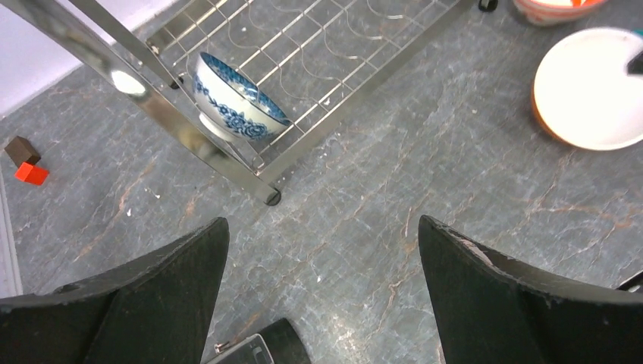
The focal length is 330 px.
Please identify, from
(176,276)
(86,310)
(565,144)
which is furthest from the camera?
(565,144)

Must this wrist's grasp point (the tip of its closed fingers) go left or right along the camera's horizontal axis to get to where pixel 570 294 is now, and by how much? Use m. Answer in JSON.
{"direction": "right", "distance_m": 0.050}

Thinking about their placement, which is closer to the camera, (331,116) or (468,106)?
(331,116)

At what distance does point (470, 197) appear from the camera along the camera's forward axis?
36.0cm

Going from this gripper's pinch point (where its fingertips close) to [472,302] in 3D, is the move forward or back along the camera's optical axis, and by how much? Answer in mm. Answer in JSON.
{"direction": "back", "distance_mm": 56}

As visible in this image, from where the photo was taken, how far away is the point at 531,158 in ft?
1.18

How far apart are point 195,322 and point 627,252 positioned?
39.0cm

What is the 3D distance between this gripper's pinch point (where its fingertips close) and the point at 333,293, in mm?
236

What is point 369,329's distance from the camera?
34.1cm

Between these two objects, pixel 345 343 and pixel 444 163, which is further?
pixel 444 163

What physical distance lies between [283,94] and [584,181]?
37.1 centimetres

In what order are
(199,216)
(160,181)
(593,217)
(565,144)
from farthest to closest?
(160,181), (199,216), (565,144), (593,217)

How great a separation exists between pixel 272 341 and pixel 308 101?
0.968ft

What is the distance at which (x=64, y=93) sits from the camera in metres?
0.56

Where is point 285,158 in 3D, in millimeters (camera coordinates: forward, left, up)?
(349, 44, 26)

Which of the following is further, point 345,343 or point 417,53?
point 417,53

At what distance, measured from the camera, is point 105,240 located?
0.45 meters

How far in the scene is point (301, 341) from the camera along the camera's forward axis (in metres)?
0.35

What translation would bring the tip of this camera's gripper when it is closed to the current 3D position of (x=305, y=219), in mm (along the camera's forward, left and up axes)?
(246, 24, -25)

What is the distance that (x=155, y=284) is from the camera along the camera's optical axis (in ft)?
0.28

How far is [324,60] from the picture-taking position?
46.2 cm

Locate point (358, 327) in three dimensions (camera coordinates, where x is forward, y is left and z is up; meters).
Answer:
(0.344, -0.033, -0.153)

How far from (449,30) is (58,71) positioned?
25.94 inches

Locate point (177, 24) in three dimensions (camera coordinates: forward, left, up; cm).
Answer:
(47.1, 21.7, 23.0)

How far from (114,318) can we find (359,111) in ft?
1.27

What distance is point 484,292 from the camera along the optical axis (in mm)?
87

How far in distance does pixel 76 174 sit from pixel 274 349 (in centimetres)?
42.5
